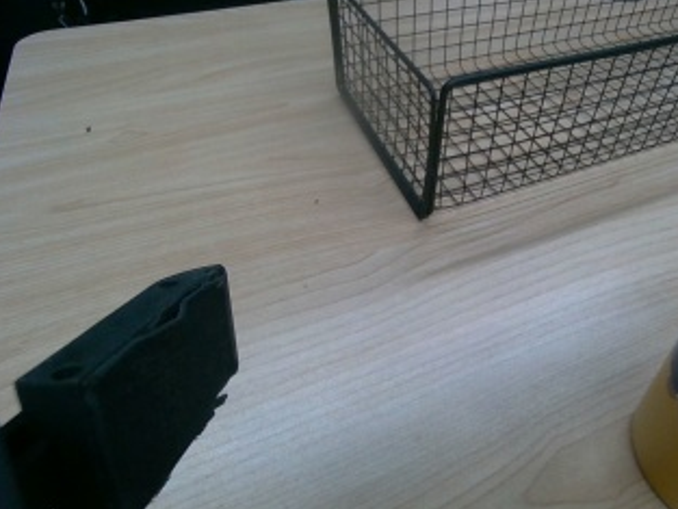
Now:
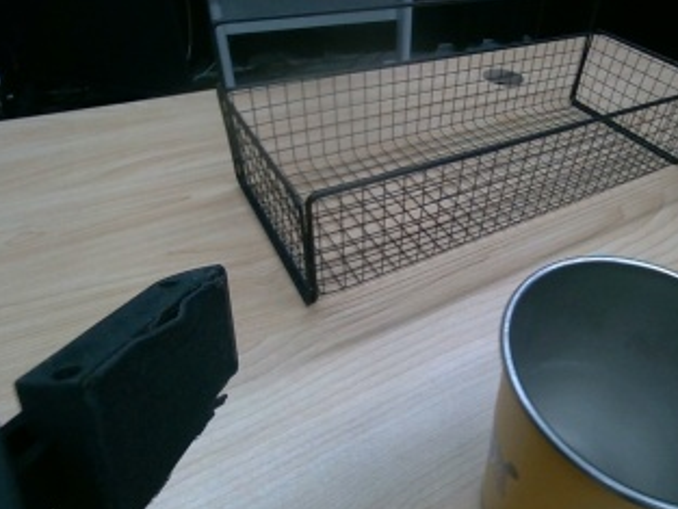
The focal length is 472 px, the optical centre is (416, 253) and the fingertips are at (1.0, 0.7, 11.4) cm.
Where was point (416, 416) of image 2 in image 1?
[550, 346]
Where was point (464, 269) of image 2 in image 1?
[591, 194]
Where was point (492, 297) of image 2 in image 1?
[627, 225]
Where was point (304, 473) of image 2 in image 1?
[428, 393]
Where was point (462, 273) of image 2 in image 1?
[589, 198]
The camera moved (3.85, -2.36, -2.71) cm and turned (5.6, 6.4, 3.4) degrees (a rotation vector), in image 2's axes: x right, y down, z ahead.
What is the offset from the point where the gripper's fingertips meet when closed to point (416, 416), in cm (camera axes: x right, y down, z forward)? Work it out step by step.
Match in image 1: (550, 346)
Lens distortion: small
With the camera's turn undone = (550, 346) rotated by (-5.6, -6.4, -3.4) degrees = (504, 385)
Parallax in x = 504 - 416 = 88 px
Pixels from centre = 504 - 416 = 88 px
Depth = (focal length * move right - pixels from centre * move ahead) / parallax = (472 * 3.85 - 88 * (-2.71)) / 88 = (1817.2 - (-238.48)) / 88 = 2055.68 / 88 = 23.4 cm
Right of the camera = (x - centre x) * depth / focal length = (416 - 416) * 23.4 / 472 = 0.0 cm
Down from the camera = (y - centre y) * depth / focal length = (416 - 253) * 23.4 / 472 = 8.1 cm
From the fingertips = (right, down, depth) - fingertips = (0.0, 8.1, 23.4) - (1.0, 0.7, 11.4) = (-1.0, 7.4, 12.0) cm
Would closing now pinch that exact spot? no
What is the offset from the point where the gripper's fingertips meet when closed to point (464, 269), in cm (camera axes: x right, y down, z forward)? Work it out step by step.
Match in image 1: (591, 194)
Lens distortion: small
With the camera's turn undone = (591, 194) rotated by (-5.6, -6.4, -3.4) degrees = (530, 233)
Parallax in x = 530 - 464 = 66 px
Pixels from centre = 530 - 416 = 114 px
Depth = (focal length * move right - pixels from centre * move ahead) / parallax = (472 * 3.85 - 114 * (-2.71)) / 66 = (1817.2 - (-308.94)) / 66 = 2126.14 / 66 = 32.2 cm
Right of the camera = (x - centre x) * depth / focal length = (464 - 416) * 32.2 / 472 = 3.3 cm
Down from the camera = (y - centre y) * depth / focal length = (269 - 253) * 32.2 / 472 = 1.1 cm
From the fingertips = (right, down, depth) - fingertips = (3.3, 1.1, 32.2) - (1.0, 0.7, 11.4) = (2.3, 0.4, 20.8) cm
Would closing now pinch that exact spot? no
